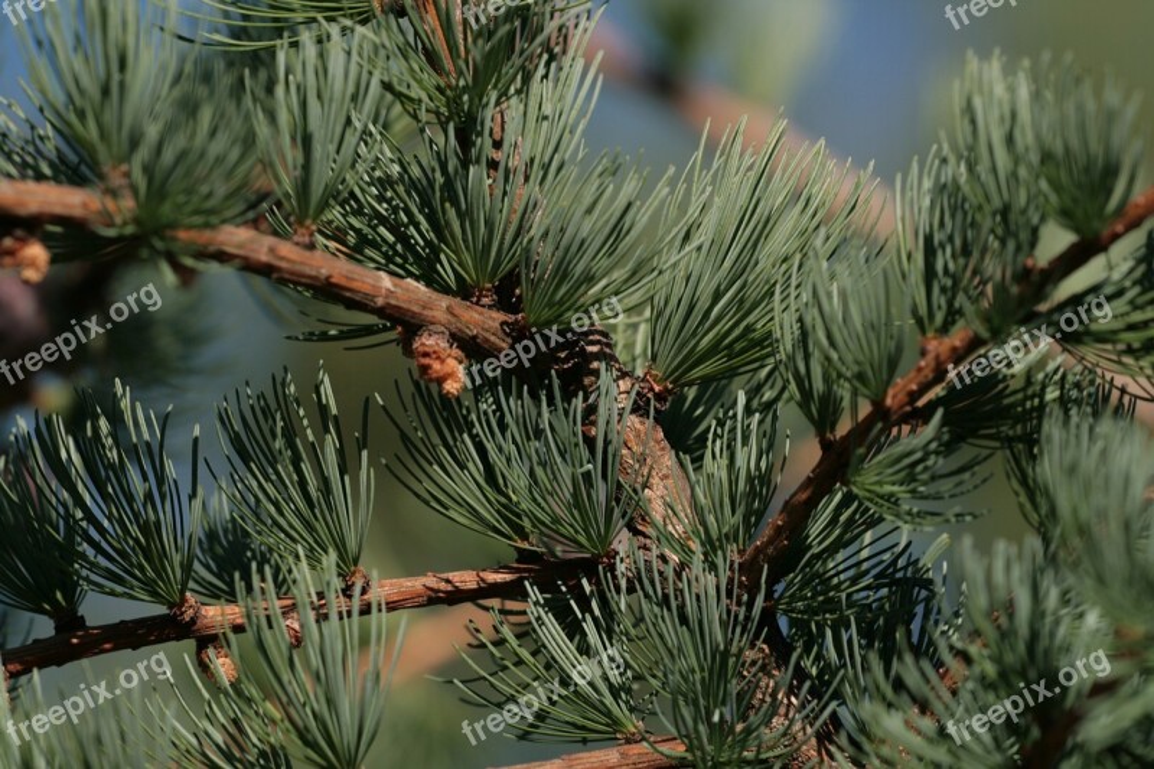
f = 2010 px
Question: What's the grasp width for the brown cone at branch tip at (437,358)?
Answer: 0.8 cm

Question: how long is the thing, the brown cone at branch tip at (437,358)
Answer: 1.2 cm

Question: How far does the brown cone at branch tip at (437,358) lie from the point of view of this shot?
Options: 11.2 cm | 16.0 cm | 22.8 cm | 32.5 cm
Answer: 32.5 cm

